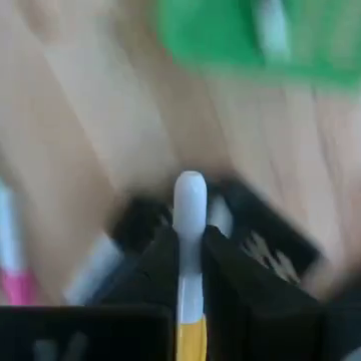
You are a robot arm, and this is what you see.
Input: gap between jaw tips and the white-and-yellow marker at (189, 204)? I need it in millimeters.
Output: 17 millimeters
